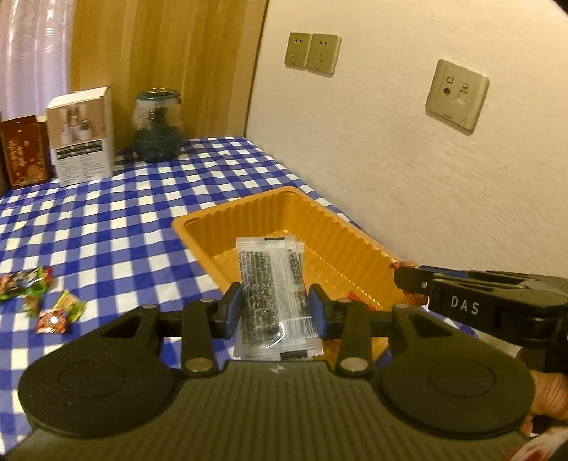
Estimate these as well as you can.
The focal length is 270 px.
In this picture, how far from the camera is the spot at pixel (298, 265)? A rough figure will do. Somewhere near 16 cm.
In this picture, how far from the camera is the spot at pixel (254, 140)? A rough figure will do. Somewhere near 74 cm.
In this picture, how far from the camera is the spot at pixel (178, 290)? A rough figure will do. Somewhere near 30 cm.
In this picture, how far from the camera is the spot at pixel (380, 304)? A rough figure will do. Somewhere near 33 cm.
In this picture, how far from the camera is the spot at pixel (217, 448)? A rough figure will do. Somewhere near 3 cm.
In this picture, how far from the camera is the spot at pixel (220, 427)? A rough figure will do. Somewhere near 4 cm.
